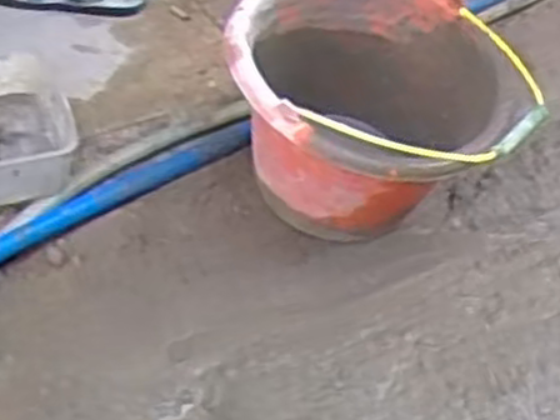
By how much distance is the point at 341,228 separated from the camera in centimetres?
105.8

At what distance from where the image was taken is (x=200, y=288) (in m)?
1.020

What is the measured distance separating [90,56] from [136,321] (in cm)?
43.3

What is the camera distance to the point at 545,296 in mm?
965

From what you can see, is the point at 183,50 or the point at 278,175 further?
the point at 183,50

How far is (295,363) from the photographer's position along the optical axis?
92.4 cm

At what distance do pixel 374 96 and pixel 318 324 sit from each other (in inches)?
10.93

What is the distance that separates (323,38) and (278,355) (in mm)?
365

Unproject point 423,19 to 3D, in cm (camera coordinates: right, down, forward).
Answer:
(16.1, -21.4, 107.6)

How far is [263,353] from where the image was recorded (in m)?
0.949

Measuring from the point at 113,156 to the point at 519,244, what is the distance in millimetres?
480

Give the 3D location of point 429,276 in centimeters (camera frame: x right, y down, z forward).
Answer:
(15.8, 7.1, 101.4)

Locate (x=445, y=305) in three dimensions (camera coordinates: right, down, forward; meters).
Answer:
(0.169, 0.098, 0.977)

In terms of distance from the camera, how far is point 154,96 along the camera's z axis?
3.996 ft

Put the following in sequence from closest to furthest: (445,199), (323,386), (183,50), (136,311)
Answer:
1. (323,386)
2. (136,311)
3. (445,199)
4. (183,50)

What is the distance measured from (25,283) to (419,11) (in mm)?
518

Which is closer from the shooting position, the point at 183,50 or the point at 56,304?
the point at 56,304

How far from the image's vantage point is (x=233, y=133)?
1159mm

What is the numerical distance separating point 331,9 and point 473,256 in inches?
12.58

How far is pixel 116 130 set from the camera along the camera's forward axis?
1.162m

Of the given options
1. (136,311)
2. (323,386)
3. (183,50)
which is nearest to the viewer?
(323,386)

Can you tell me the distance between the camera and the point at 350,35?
1.100 m

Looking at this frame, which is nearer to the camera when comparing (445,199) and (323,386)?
(323,386)
